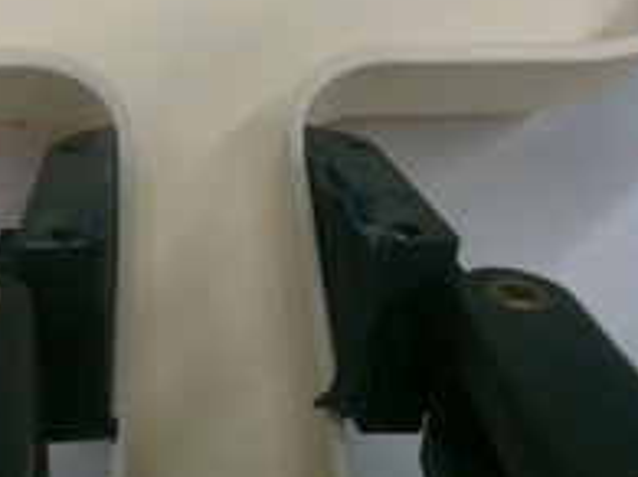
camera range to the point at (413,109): 0.12 metres
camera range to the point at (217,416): 0.10 metres
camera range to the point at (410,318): 0.08 metres
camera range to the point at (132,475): 0.09 metres
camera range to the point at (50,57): 0.09 metres
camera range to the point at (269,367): 0.10 metres
